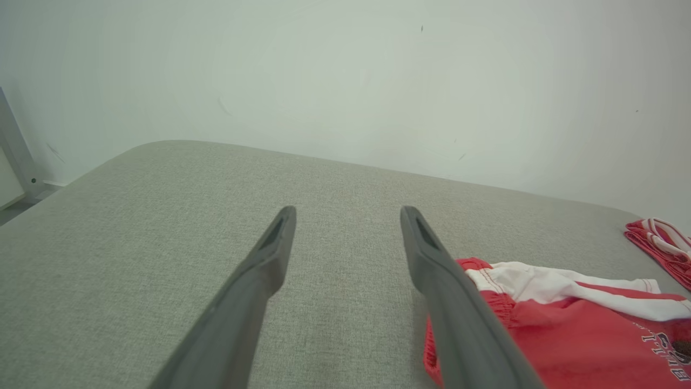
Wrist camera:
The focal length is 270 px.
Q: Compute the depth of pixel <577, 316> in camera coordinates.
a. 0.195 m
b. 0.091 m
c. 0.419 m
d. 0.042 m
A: a.
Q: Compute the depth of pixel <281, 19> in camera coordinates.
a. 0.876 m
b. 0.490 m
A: b.
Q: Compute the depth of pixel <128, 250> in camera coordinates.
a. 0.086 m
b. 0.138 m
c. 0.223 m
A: c.
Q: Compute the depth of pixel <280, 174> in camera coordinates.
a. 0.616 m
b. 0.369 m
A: b.
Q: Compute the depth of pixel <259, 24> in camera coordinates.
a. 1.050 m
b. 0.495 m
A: b.
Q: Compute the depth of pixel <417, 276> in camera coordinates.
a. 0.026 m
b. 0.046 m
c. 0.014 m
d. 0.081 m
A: d.
